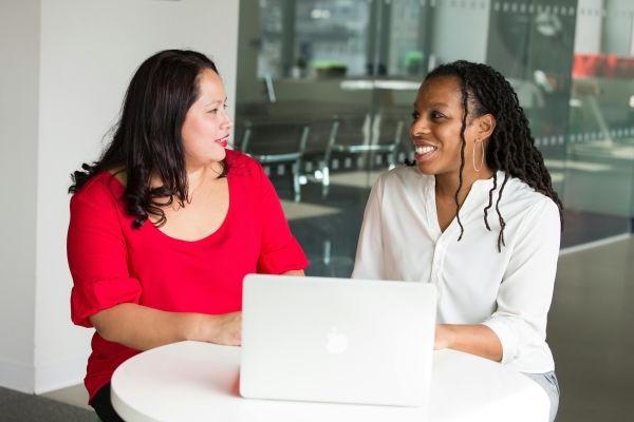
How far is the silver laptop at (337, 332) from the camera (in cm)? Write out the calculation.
Opposite edges: (242, 335), (433, 345)
Physical span ~ 34.8 cm
Span in the image = sqrt((433 - 242)**2 + (345 - 335)**2) = 191 px
Focal length ~ 1130 px
Distance = focal length * physical span / span in the image = 1130 * 34.8 / 191 = 205.9 cm
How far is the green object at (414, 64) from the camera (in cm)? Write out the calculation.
Opposite edges: (414, 50), (414, 75)
Physical span ~ 13.5 cm
Span in the image = 75 - 50 = 25 px
Distance = focal length * physical span / span in the image = 1130 * 13.5 / 25 = 610.2 cm
